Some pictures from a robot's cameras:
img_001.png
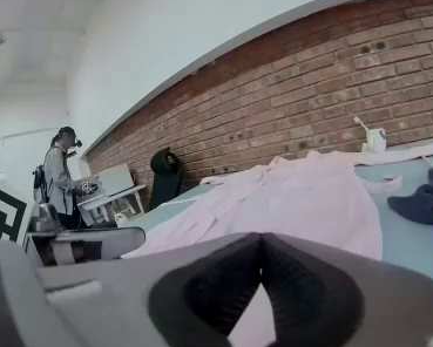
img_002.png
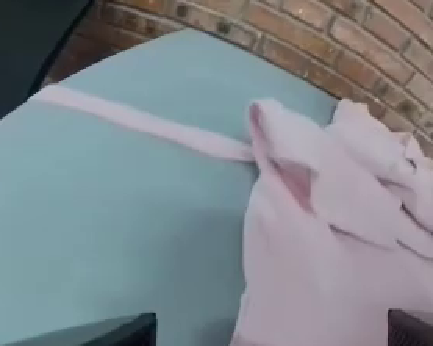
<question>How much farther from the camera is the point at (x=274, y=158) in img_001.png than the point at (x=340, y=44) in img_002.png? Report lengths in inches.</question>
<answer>16.3</answer>
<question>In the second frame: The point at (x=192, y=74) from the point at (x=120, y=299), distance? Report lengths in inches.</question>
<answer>12.5</answer>
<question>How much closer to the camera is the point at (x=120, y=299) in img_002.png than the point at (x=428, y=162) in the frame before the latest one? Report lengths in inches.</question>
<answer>5.9</answer>
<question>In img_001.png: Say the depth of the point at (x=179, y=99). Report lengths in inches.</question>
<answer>47.6</answer>
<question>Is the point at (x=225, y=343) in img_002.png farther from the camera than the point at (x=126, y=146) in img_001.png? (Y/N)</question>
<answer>N</answer>
